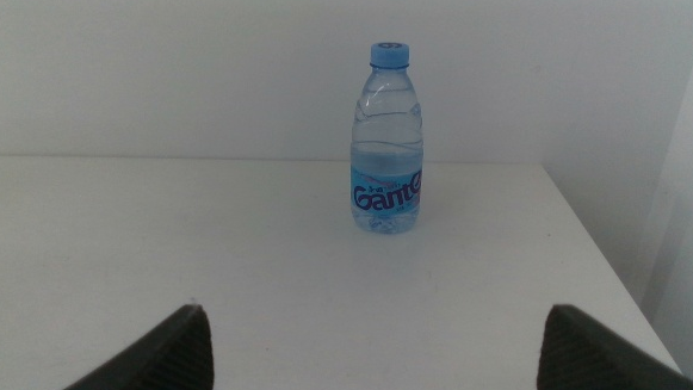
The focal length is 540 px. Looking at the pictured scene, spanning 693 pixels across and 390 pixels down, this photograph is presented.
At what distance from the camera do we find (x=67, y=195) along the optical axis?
1.824 feet

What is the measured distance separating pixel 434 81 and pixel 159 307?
1.246ft

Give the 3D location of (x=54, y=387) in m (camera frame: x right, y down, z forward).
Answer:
(-0.177, 0.117, 0.325)

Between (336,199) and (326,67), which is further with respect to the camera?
(326,67)

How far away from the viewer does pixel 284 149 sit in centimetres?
64.5

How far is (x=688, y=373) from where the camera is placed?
23.36 inches

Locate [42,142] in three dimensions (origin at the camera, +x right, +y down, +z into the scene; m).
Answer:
(-0.362, -0.062, 0.642)

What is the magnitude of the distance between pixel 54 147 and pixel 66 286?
294 mm

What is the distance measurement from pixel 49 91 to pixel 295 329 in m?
0.437

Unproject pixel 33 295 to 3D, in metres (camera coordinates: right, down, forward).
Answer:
(-0.236, 0.076, 0.405)

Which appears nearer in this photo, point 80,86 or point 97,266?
point 97,266

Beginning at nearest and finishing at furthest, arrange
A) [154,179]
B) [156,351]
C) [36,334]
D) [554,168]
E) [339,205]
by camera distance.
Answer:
1. [156,351]
2. [36,334]
3. [339,205]
4. [154,179]
5. [554,168]

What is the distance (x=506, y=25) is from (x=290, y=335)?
0.403 metres

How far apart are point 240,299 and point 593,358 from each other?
33.9 cm

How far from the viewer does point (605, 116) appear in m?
0.625

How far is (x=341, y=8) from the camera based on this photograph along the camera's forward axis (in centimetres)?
57.0

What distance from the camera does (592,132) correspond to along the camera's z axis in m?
0.635

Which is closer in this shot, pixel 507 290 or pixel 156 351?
pixel 156 351

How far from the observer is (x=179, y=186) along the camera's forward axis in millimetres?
579

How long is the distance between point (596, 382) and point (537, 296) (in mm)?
344

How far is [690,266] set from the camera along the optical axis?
60.0cm

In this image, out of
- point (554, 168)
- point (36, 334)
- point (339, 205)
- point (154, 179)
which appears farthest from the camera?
point (554, 168)

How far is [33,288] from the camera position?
0.413m
